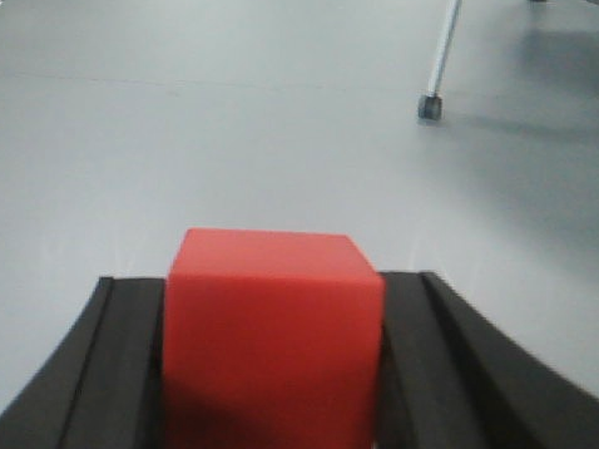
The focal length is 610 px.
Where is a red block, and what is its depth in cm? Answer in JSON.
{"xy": [275, 312], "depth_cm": 9.2}
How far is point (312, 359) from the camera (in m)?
0.094
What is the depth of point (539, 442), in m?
0.070
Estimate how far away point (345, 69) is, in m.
1.514
